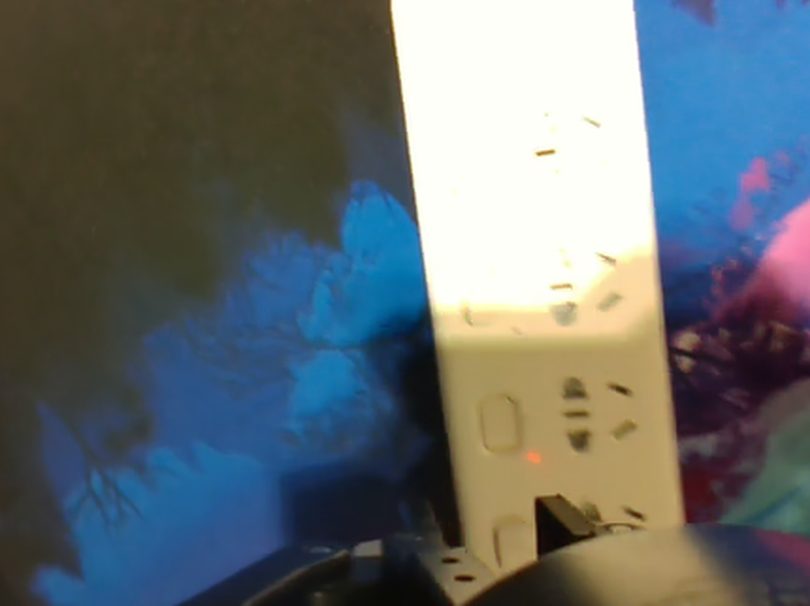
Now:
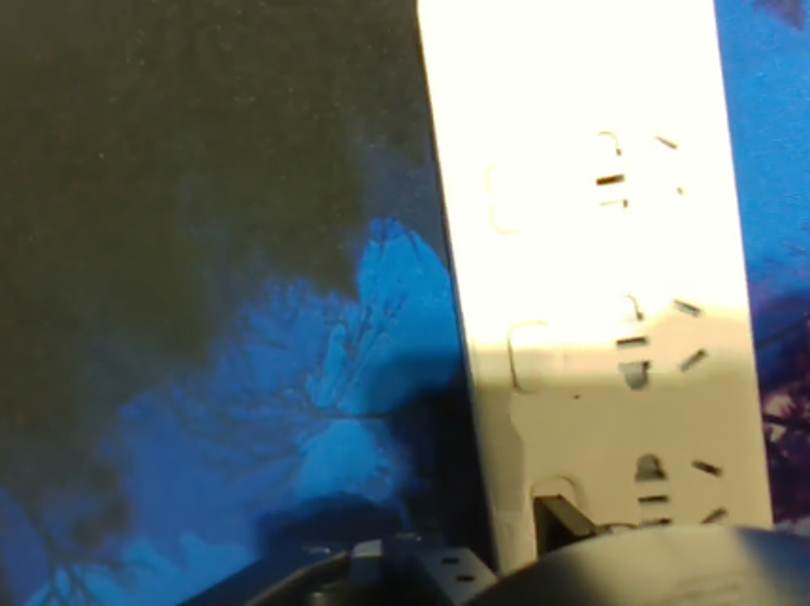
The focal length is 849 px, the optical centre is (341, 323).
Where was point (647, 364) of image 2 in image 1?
[572, 305]
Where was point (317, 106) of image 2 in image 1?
[308, 86]
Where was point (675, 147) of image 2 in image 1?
[598, 126]
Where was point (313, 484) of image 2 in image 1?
[303, 402]
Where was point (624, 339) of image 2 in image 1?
[556, 285]
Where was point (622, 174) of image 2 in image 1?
[555, 148]
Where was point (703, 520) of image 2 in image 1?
[616, 428]
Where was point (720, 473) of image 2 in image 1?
[633, 400]
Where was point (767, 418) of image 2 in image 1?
[676, 352]
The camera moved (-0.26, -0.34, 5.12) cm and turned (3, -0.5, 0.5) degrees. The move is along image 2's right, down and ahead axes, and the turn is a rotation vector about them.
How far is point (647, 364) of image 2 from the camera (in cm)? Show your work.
Same point in image 1: (572, 305)
Lens distortion: small
Without the rotation = (572, 305) rotated by (-3, 0.5, -0.5) degrees = (580, 347)
Parallax in x = 580 - 647 = -67 px
Pixels from centre = 580 - 341 = 239 px
Depth = (focal length * move right - pixels from centre * move ahead) / parallax = (849 * (-0.26) - 239 * 5.12) / (-67) = (-220.74 - 1223.68) / (-67) = -1444.42 / (-67) = 21.6 cm
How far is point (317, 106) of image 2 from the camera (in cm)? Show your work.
Same point in image 1: (308, 86)
Lens distortion: small
Without the rotation = (308, 86) rotated by (-3, 0.5, -0.5) degrees = (314, 134)
Parallax in y = 134 - 106 = 28 px
Pixels from centre = 134 - 323 = -189 px
Depth = (focal length * move down - pixels from centre * move ahead) / parallax = (849 * (-0.34) - (-189) * 5.12) / 28 = (-288.66 - (-967.68)) / 28 = 679.02 / 28 = 24.3 cm
